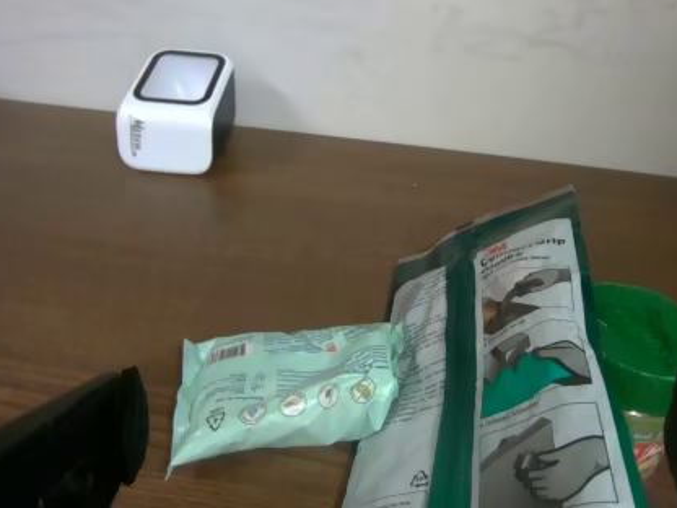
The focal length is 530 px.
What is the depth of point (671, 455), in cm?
9.3
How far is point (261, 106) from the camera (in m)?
0.619
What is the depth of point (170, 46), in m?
0.593
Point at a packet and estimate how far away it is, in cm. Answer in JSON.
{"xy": [280, 388], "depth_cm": 26.6}
